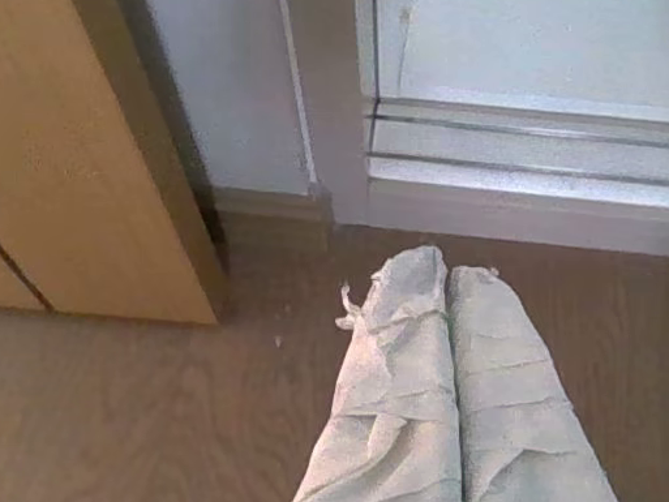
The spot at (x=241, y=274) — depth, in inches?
About 31.1in.
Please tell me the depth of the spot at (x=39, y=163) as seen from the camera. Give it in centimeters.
It's about 52.0cm away.
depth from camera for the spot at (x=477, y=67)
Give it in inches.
Close to 32.0in.
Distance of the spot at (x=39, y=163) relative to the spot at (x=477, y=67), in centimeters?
I get 44.4cm.
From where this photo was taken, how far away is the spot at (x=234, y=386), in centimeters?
73.4cm or so.
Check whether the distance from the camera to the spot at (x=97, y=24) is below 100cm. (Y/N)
Y.
